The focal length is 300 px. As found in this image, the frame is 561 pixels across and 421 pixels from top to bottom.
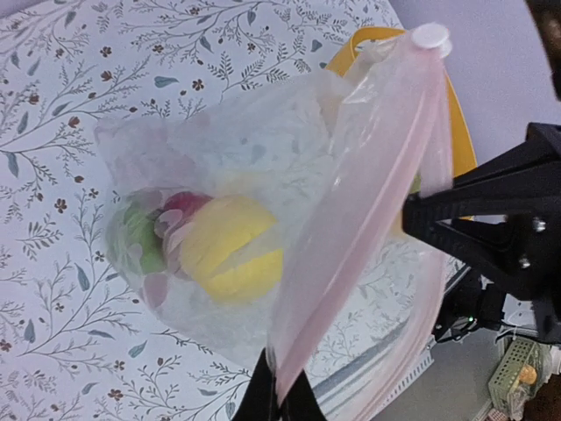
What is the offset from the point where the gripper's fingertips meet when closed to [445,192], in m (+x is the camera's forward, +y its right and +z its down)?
(0.021, 0.072, -0.058)

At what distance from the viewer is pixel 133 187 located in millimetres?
333

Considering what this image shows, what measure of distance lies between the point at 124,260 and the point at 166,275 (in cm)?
5.5

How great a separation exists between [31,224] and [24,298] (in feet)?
0.303

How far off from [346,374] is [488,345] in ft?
1.626

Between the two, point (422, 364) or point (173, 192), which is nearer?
point (173, 192)

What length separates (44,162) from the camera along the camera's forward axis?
0.288m

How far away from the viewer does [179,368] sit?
0.332 meters

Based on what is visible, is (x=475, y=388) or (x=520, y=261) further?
(x=475, y=388)

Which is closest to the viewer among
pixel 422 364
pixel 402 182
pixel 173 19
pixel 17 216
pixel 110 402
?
pixel 402 182

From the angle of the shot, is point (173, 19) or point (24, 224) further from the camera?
point (173, 19)

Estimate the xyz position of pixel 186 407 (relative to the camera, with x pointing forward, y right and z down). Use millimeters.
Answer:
(328, -123, 270)

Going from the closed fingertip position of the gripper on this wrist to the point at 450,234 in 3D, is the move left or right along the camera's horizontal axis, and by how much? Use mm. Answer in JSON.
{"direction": "right", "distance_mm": 77}

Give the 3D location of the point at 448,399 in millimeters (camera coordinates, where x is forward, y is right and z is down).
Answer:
(531, 407, 460)

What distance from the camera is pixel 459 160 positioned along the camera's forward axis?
442mm

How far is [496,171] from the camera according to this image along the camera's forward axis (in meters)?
0.104

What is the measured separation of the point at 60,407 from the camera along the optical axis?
0.855 ft

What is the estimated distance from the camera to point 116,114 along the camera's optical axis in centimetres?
32.7

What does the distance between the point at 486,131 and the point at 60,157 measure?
772mm

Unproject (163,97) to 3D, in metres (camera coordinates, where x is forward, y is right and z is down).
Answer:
(0.352, -0.148, -0.141)

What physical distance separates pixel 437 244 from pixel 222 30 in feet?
1.370

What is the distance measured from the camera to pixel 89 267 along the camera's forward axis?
30.3 cm

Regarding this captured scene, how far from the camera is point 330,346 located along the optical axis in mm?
418

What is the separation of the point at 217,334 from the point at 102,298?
14.9cm

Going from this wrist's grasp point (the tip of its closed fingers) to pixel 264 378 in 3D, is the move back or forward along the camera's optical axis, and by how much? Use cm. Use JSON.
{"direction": "back", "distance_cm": 2.2}

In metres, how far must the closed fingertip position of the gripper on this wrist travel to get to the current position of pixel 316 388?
0.391

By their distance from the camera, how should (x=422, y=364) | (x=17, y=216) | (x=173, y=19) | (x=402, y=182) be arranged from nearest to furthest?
(x=402, y=182) → (x=17, y=216) → (x=173, y=19) → (x=422, y=364)
